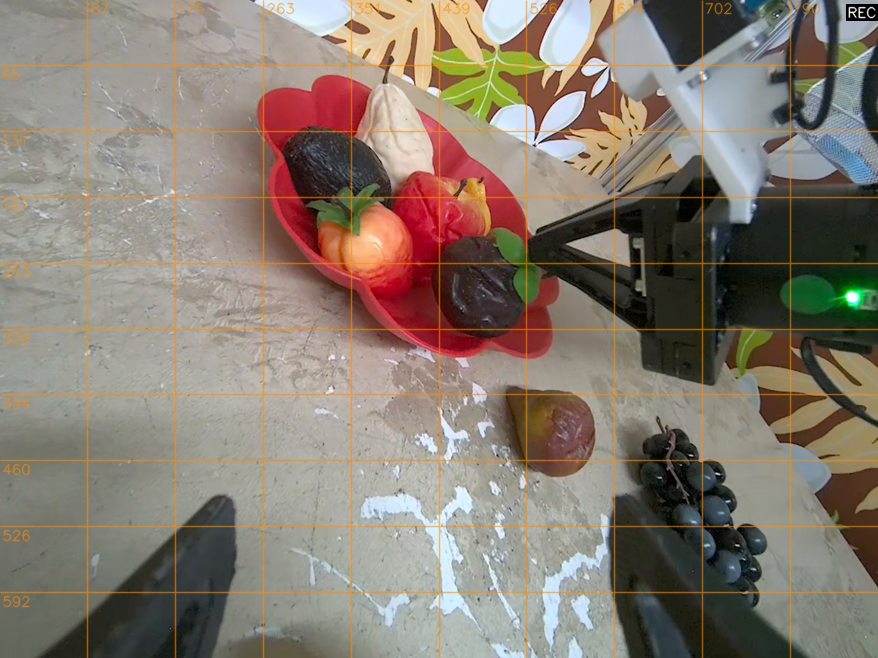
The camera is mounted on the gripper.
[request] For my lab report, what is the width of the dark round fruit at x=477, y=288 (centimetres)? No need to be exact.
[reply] 5
